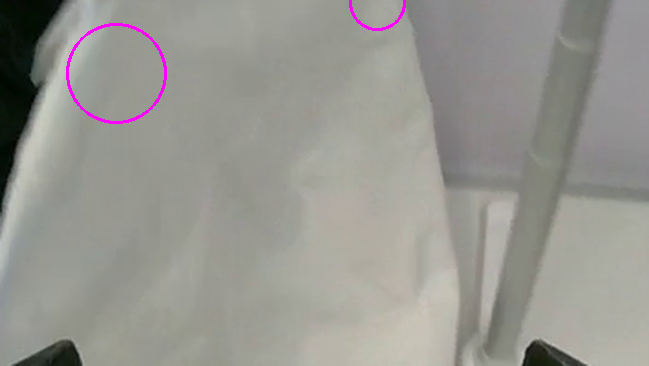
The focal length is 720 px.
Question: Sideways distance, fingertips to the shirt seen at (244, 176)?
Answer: Left 3.5 cm

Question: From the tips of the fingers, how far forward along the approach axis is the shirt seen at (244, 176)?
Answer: 20.5 cm

